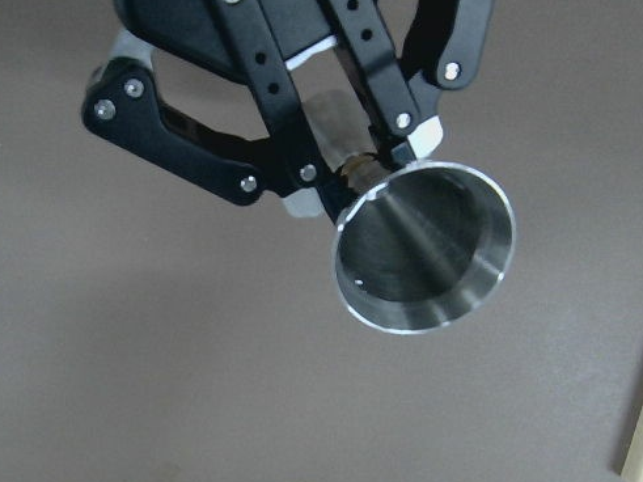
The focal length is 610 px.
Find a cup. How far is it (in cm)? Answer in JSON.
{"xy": [423, 249], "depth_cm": 17.9}
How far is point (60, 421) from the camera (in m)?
0.391
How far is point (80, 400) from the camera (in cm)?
38.7
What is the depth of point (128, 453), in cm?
39.7
